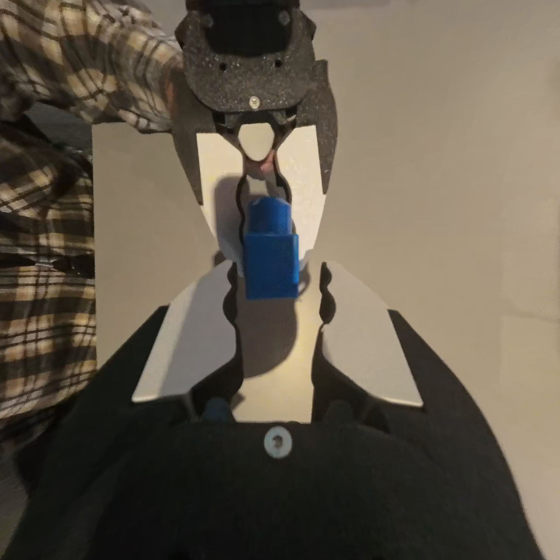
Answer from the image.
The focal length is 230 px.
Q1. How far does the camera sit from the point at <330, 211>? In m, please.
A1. Maybe 0.282m.

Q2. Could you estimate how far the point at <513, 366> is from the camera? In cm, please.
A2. Its depth is about 28.5cm.

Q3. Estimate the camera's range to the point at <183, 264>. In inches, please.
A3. Around 10.9in.

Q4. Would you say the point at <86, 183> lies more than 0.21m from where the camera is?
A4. yes

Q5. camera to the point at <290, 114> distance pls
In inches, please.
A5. The camera is 5.8in from the point at <290, 114>.

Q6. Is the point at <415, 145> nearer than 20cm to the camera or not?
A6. no

